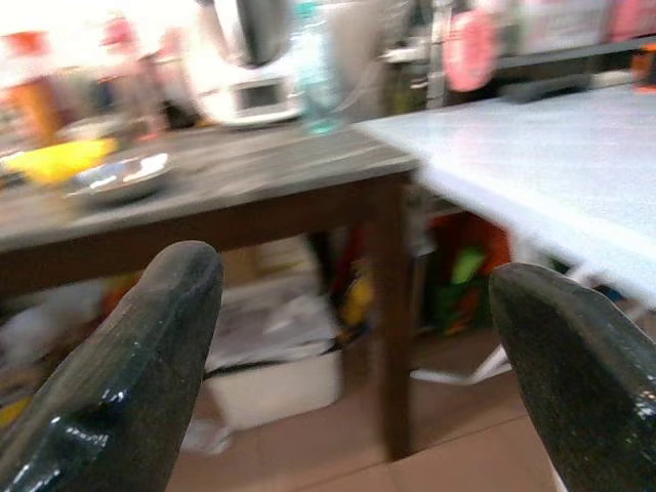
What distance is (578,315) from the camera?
0.233ft

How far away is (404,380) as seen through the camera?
2.685ft

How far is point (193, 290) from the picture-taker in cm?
7.9

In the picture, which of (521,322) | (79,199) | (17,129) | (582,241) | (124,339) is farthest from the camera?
(17,129)

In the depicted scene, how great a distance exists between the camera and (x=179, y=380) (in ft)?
0.24

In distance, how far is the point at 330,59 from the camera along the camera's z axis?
75.3 centimetres

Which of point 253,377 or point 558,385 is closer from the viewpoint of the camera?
point 558,385

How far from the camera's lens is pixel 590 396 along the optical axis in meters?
0.07

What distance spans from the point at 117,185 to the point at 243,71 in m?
0.48

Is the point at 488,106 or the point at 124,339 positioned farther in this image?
the point at 488,106

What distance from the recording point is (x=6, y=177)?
28.21 inches

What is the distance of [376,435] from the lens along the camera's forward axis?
98.5cm

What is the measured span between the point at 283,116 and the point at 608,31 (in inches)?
31.14

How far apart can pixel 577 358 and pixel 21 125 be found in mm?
1018

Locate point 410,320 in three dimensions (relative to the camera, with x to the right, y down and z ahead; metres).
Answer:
(0.148, 0.142, 0.765)

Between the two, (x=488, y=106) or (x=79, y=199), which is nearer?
(x=79, y=199)

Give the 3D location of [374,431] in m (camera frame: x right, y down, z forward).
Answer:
(0.106, 0.453, 0.994)

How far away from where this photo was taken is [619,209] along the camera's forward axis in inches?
14.40

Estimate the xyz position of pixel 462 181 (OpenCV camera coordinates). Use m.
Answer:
(0.162, -0.076, 0.506)

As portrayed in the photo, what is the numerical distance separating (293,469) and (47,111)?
91.9cm

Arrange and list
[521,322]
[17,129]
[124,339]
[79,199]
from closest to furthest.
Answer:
[124,339] < [521,322] < [79,199] < [17,129]

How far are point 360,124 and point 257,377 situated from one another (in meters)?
0.61

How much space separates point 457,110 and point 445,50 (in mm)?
122
